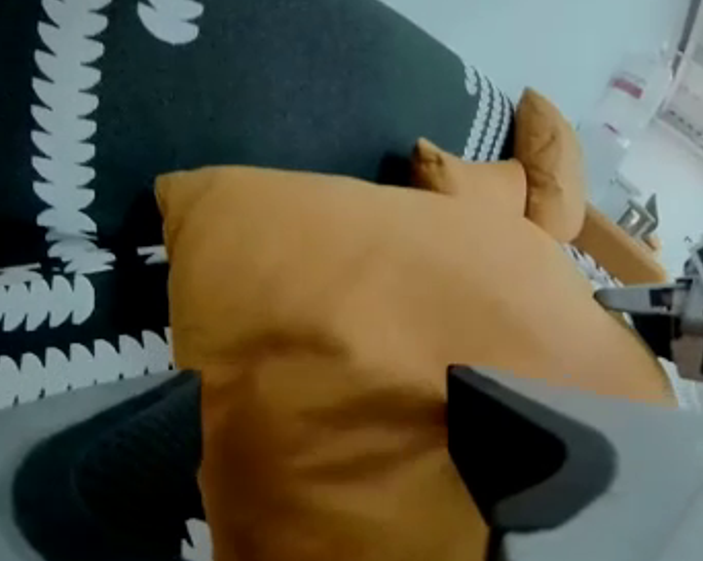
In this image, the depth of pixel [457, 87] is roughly 41.6cm.
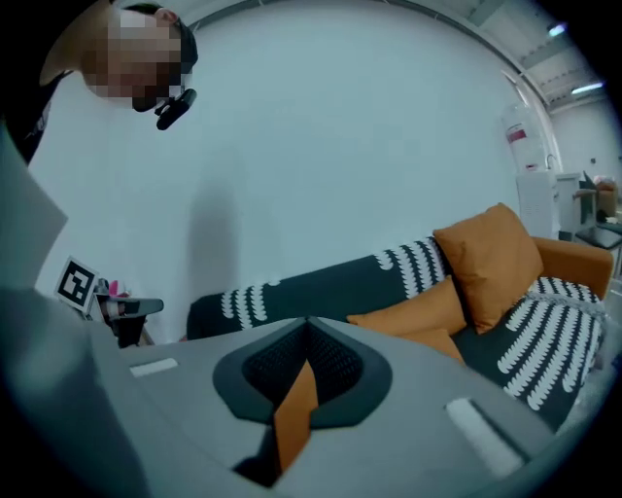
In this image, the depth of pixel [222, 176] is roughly 47.0cm.
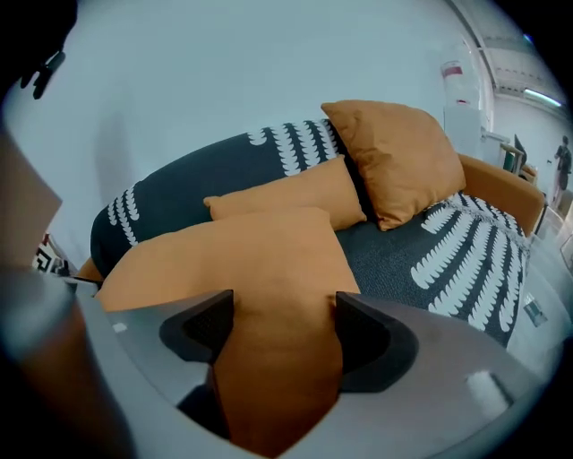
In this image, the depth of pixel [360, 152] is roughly 28.1cm.
